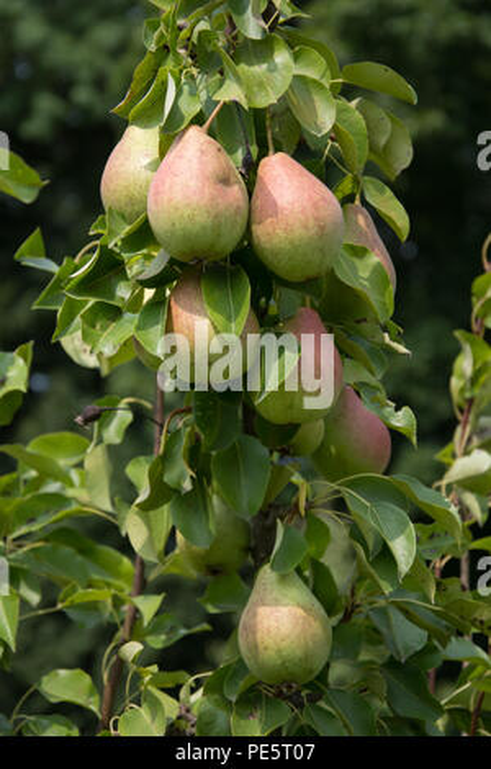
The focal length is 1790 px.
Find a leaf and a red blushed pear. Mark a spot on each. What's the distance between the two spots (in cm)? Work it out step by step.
Leaf: at (243, 475), depth ≈ 129.7 cm
Red blushed pear: at (198, 200), depth ≈ 118.5 cm
Difference across the image ≈ 19.0 cm
Depth difference = 129.7 - 118.5 = 11.2 cm
Total distance = sqrt(difference across the image^2 + depth difference^2) = sqrt(19.0^2 + 11.2^2) = 22.1 cm
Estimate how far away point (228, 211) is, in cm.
119.4
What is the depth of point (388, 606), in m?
1.416
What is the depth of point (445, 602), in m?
1.382
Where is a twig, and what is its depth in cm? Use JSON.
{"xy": [131, 607], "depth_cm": 151.9}
